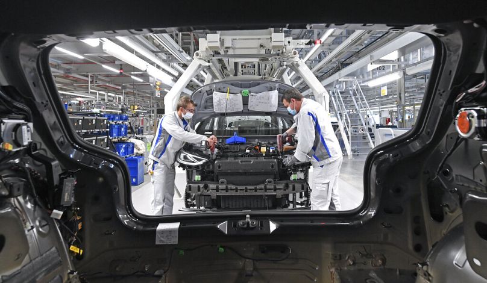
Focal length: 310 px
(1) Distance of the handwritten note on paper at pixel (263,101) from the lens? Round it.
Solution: 448 cm
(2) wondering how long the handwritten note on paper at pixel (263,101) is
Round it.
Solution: 41 cm
